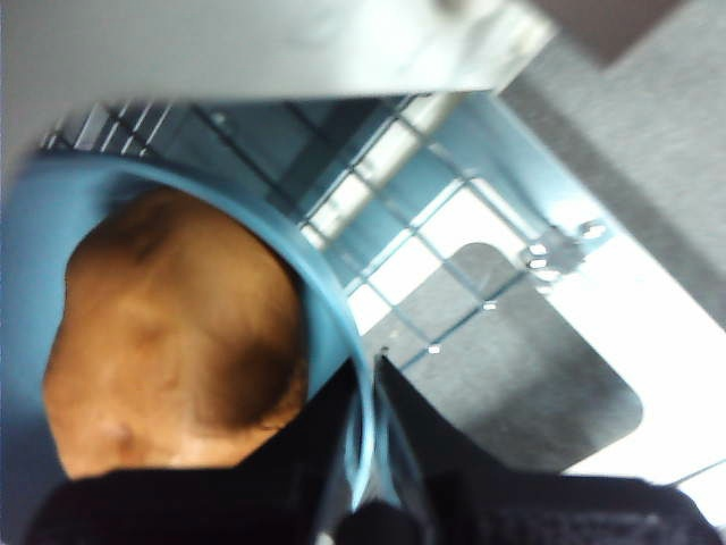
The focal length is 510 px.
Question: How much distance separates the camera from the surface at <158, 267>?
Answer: Approximately 110 mm.

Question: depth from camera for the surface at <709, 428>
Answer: Approximately 214 mm.

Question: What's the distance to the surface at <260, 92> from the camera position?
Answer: Approximately 61 mm.

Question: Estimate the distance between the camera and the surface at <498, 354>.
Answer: Approximately 236 mm.

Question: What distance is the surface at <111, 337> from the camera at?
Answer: Approximately 107 mm.

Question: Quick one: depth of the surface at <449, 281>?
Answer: Approximately 234 mm.

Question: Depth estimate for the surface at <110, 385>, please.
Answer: Approximately 107 mm.

